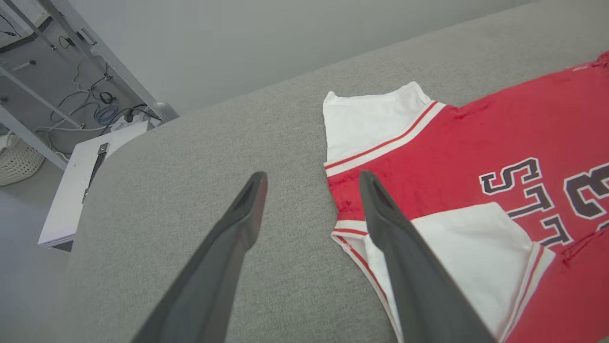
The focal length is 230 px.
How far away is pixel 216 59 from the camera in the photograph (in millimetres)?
560

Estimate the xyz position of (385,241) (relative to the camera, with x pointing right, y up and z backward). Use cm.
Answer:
(2.7, -2.6, -7.8)

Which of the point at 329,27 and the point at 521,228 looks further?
the point at 329,27

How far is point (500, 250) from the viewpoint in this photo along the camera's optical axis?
0.640 feet

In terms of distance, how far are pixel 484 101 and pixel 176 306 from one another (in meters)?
0.36

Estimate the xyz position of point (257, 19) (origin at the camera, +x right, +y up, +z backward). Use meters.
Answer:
(-0.102, 0.315, -0.505)

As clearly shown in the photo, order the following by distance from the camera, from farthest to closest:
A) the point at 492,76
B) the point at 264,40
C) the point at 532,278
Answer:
the point at 264,40
the point at 492,76
the point at 532,278

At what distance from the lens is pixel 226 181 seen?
29.2cm

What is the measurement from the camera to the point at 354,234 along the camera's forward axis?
8.72 inches

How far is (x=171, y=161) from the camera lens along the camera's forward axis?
33.5cm

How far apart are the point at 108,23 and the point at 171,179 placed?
0.40 metres

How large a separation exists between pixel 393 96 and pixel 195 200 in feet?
0.95

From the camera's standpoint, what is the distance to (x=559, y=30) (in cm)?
35.5

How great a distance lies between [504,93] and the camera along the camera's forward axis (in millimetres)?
283

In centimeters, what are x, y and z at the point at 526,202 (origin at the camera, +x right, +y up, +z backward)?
(21.7, -3.9, -21.8)

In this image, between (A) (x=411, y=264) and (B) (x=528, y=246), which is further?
(B) (x=528, y=246)

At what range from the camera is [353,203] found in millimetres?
236

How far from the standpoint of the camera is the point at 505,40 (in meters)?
0.36

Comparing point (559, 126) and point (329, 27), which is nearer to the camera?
point (559, 126)

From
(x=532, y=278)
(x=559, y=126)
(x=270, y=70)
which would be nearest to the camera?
(x=532, y=278)

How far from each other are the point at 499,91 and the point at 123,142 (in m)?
0.90

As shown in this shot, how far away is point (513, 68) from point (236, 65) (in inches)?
21.66
